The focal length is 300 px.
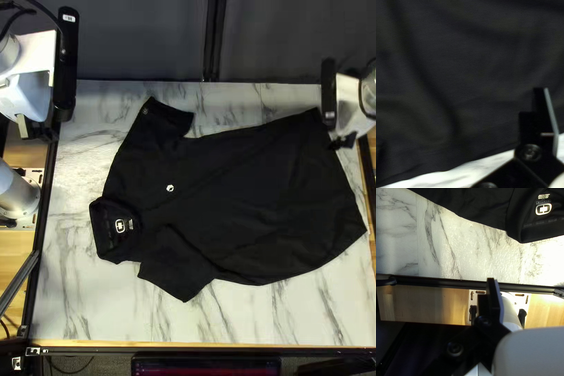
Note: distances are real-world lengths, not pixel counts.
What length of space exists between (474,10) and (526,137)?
172 mm

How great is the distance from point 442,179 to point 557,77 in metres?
0.166

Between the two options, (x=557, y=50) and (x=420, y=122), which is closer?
(x=557, y=50)

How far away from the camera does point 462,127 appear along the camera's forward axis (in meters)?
0.302

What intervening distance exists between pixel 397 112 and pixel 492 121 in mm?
95

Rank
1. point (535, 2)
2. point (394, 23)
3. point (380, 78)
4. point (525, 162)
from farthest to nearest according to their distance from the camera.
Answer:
point (380, 78), point (394, 23), point (535, 2), point (525, 162)

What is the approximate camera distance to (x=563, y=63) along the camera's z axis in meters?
0.266

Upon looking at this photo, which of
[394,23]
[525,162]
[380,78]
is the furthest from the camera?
[380,78]

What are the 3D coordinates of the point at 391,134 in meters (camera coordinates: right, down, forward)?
(-0.079, 0.041, 0.315)

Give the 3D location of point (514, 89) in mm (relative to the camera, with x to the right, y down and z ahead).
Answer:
(43, -5, 281)

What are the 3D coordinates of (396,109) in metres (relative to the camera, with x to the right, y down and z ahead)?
(-0.072, 0.015, 0.306)

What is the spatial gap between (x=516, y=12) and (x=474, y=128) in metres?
0.120

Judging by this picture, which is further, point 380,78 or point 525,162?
point 380,78

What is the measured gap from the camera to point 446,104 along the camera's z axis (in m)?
0.298

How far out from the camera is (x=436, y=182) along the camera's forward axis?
33.4cm

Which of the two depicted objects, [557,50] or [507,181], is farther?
[557,50]

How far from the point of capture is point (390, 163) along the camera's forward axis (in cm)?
32.3

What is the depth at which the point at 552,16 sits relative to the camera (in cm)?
25.6

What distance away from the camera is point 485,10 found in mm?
262

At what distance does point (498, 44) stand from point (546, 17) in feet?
0.161

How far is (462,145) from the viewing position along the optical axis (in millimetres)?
308

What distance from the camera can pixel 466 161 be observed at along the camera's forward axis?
0.315 m

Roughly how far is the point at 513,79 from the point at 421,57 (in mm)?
88
